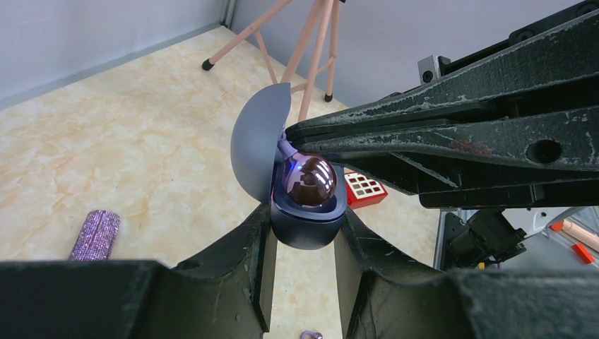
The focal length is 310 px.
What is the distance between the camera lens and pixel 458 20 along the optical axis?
644 millimetres

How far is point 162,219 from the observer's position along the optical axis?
1.389 ft

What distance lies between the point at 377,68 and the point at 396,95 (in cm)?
72.3

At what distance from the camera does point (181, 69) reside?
2.094 feet

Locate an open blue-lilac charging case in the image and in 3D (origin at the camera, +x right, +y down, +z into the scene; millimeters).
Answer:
(308, 220), at (1, 17, 102)

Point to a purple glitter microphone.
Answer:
(95, 235)

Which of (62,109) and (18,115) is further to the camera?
(62,109)

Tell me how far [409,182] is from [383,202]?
1.636 feet

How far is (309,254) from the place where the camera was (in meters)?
0.482

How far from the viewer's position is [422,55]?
27.98 inches

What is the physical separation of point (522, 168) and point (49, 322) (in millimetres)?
138

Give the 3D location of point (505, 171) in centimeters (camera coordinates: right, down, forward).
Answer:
(8.0, 0.1, 12.0)

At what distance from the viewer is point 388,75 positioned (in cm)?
76.8

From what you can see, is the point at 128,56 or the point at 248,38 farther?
the point at 248,38

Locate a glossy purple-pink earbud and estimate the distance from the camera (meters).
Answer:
(309, 180), 0.098 meters

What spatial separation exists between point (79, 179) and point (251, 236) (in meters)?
0.431

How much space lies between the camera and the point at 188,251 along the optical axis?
412mm

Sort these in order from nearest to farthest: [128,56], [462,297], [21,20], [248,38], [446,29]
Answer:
1. [462,297]
2. [21,20]
3. [128,56]
4. [446,29]
5. [248,38]

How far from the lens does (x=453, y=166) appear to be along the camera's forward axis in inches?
5.15

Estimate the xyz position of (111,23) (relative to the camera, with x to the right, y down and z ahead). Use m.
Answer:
(-0.354, -0.268, 0.555)
